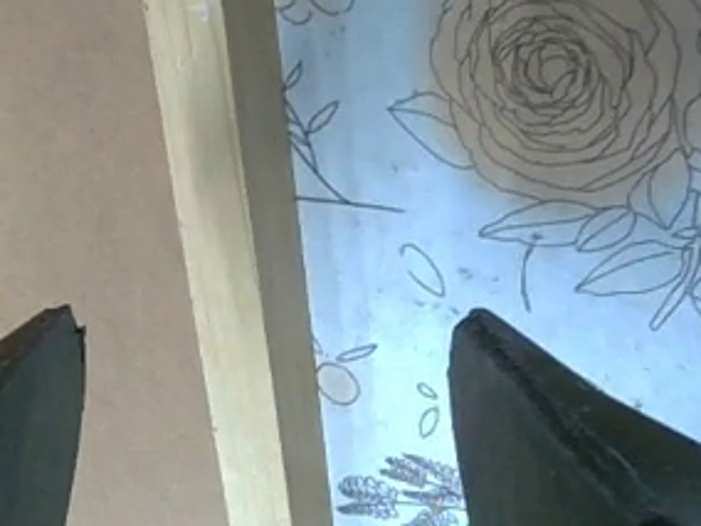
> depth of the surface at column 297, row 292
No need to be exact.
20 cm
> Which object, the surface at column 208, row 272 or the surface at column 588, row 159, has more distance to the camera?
the surface at column 208, row 272
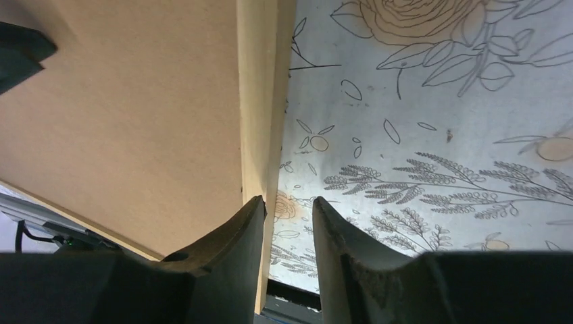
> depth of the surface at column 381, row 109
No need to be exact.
12 cm
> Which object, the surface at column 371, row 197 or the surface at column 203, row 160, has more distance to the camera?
the surface at column 203, row 160
